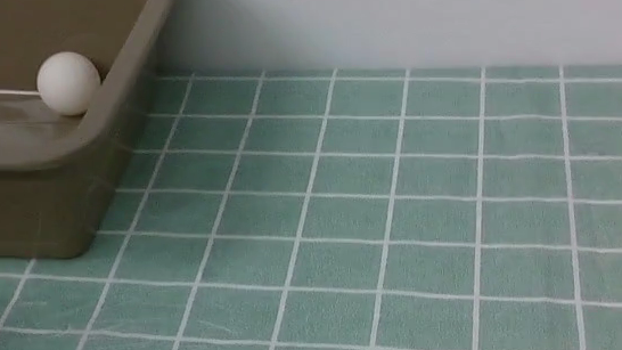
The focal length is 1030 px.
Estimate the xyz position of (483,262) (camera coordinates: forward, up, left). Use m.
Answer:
(0.533, -0.045, -0.088)

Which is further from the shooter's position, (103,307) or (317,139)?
(317,139)

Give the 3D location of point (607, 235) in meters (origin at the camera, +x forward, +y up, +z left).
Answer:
(0.544, -0.032, -0.153)

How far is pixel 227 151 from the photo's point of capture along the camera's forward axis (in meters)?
0.64

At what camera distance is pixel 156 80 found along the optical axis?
0.70 meters

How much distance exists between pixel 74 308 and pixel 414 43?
293 millimetres

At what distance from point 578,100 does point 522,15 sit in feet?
0.22

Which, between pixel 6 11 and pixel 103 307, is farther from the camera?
pixel 6 11

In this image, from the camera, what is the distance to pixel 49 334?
0.52m

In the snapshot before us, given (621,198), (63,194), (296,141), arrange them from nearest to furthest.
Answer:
1. (63,194)
2. (621,198)
3. (296,141)

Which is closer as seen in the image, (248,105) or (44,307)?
(44,307)

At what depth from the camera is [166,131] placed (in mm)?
660

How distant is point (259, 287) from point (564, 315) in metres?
0.15

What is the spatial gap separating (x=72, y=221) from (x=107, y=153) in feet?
0.15

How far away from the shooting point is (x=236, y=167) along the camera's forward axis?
0.62 m

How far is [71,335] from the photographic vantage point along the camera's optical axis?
51.3cm

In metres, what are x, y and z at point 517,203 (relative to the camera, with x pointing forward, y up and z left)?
(0.572, -0.016, -0.113)

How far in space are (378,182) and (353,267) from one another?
7.3 cm

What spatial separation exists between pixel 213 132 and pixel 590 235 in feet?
0.79

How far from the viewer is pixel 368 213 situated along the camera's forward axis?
57.5 cm

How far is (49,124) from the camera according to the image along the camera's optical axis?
668 millimetres

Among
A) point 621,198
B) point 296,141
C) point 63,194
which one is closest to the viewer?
point 63,194

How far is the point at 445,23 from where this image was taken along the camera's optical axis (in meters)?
0.68
